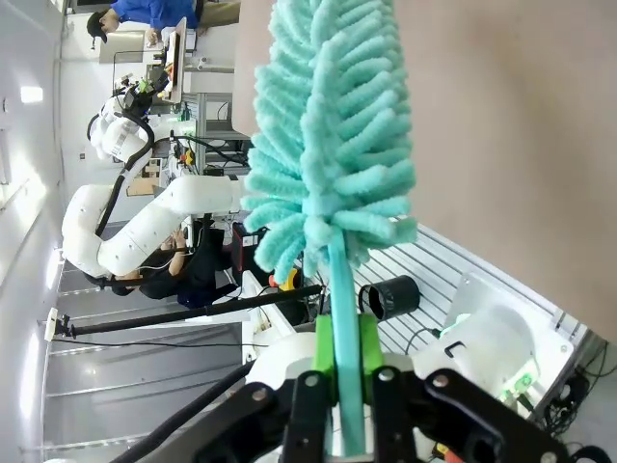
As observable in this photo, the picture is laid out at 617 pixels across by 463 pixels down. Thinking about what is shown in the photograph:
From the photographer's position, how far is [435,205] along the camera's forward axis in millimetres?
437

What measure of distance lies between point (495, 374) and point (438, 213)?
9.07 inches

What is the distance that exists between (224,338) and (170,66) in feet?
10.29

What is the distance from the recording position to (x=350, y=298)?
0.418ft

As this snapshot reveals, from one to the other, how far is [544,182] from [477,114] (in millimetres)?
114

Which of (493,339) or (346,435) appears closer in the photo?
(346,435)

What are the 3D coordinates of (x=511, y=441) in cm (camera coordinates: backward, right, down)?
(-6.6, 5.2, 5.0)

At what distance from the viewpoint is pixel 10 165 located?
8.641 ft

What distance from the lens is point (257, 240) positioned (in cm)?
231.2

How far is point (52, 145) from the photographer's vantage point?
13.839ft

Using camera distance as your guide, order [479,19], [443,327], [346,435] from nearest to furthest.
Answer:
[346,435] < [479,19] < [443,327]

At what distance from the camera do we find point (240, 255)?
2.37 metres

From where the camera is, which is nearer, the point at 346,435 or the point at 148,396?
the point at 346,435

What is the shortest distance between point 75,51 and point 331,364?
5.89m

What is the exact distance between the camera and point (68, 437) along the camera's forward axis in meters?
2.44

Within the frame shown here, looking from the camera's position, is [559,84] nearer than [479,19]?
Yes

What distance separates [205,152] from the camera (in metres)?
2.30

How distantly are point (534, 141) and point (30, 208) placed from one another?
4.61 meters

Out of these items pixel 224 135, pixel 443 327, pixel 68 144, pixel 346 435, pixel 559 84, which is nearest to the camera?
pixel 346 435

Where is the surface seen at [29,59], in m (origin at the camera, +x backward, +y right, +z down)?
(-2.788, -3.185, -2.126)

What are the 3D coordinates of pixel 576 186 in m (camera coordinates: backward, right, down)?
(-0.261, 0.266, -0.052)

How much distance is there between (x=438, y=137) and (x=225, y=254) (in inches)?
107.44

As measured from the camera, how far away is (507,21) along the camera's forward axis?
0.28m
